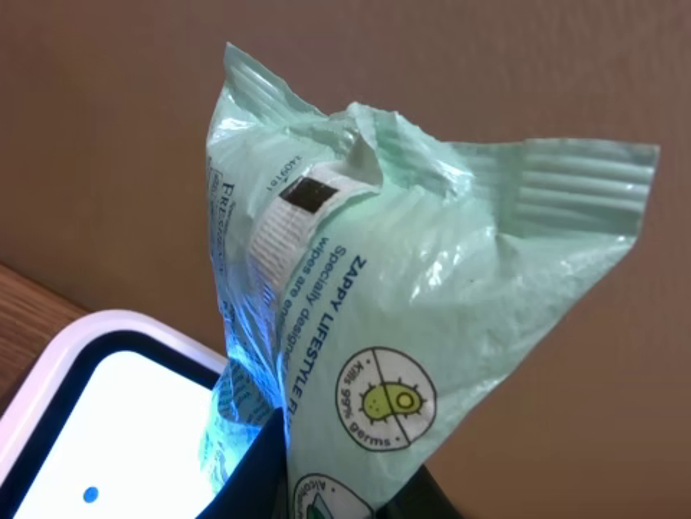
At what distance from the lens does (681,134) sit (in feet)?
0.590

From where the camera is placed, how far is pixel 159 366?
0.517 feet

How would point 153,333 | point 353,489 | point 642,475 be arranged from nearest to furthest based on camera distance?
point 353,489, point 153,333, point 642,475

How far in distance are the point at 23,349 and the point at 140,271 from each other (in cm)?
5.8

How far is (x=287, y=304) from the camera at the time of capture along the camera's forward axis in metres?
0.072

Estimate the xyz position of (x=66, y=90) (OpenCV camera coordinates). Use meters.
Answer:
(-0.101, -0.061, 0.165)

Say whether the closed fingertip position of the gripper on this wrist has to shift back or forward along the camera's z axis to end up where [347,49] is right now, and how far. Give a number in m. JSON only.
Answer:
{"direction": "forward", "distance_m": 0.063}

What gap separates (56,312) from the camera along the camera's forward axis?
22.0 cm

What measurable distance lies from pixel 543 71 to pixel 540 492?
33.6cm

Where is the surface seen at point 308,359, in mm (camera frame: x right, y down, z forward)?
(-5, 15, 68)

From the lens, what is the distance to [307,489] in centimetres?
6.7

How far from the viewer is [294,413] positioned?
69 mm

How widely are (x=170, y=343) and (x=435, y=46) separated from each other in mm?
137

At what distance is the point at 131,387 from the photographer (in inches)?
5.96

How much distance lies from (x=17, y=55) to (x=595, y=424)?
0.365m

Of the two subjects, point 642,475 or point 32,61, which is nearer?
point 32,61

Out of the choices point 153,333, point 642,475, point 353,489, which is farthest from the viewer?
point 642,475

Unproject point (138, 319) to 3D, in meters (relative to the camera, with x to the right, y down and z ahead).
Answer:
(-0.070, 0.020, 0.156)

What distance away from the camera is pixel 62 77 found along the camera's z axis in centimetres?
16.2

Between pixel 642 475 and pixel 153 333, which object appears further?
pixel 642 475

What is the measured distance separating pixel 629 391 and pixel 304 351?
29.0cm

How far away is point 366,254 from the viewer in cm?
6.8

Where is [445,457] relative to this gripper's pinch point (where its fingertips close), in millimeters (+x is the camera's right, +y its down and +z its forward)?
(75, 108, 243)

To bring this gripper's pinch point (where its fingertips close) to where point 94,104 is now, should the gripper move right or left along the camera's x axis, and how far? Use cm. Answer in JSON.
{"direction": "left", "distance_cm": 9.0}

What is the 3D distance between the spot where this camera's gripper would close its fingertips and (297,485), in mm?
27

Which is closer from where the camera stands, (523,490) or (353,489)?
(353,489)

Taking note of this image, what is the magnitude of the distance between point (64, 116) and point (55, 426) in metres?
0.114
